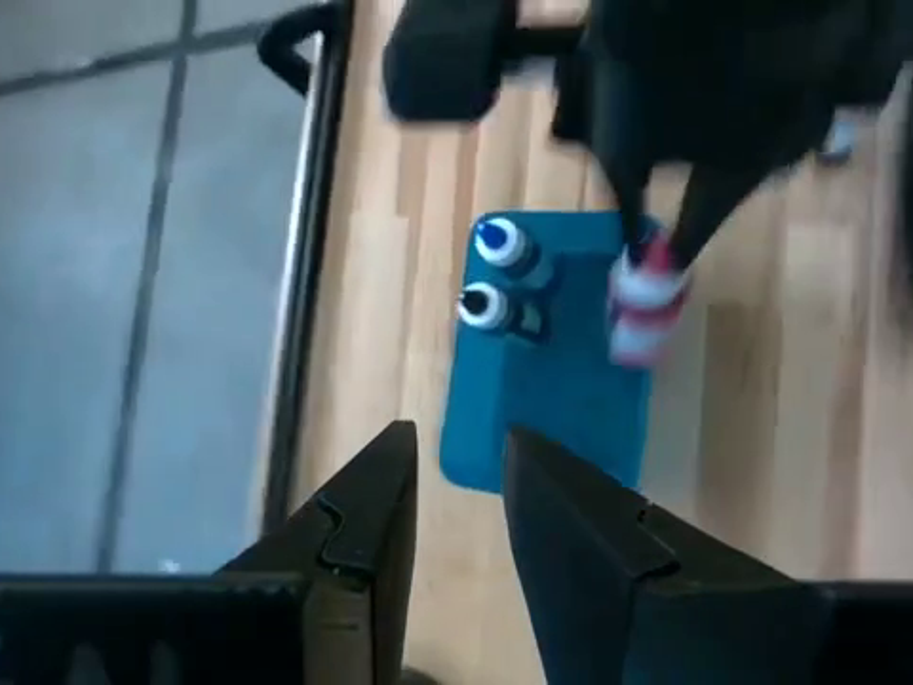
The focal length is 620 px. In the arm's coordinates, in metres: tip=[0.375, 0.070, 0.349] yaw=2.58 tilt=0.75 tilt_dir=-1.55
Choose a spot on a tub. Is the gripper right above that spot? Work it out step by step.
Tub: pixel (552, 383)
Where the gripper would land: (670, 497)
Offset right in the picture ≈ -0.068 m
Offset up in the picture ≈ 0.080 m
Picture right, in the arm's axes = (cos(yaw), sin(yaw)) = (cos(2.58), sin(2.58)) = (-0.846, 0.533)
Picture up, in the arm's axes = (-sin(yaw), cos(yaw)) = (-0.533, -0.846)
Move = offset right · picture right + offset up · picture up = -0.068 · (-0.846, 0.533) + 0.080 · (-0.533, -0.846) = (0.015, -0.104) m
Goal = tip + move = (0.375, 0.070) + (0.015, -0.104) = (0.390, -0.034) m
Distance to move = √(0.015² + (-0.104)²) = 0.105 m
Lined up (within 0.02 m)? 0.105 ≥ 0.02, so no
